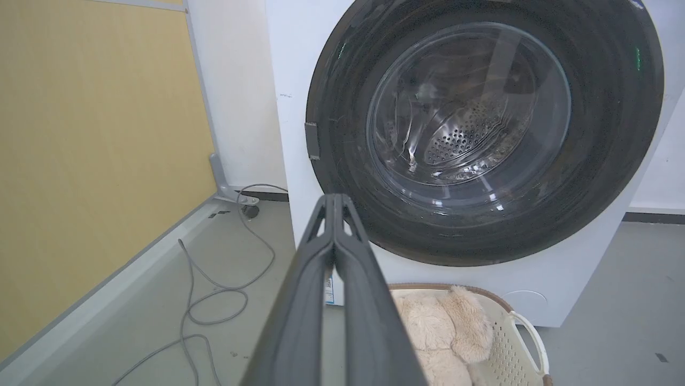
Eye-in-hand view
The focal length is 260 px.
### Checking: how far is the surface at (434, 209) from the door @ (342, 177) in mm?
189

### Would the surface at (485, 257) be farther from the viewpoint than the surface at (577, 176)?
yes

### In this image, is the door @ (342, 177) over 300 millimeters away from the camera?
yes

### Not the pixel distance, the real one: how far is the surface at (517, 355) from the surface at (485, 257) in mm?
177

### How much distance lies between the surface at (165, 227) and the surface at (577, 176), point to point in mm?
1117

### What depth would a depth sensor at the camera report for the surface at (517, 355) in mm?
449

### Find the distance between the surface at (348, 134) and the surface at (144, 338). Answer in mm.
720

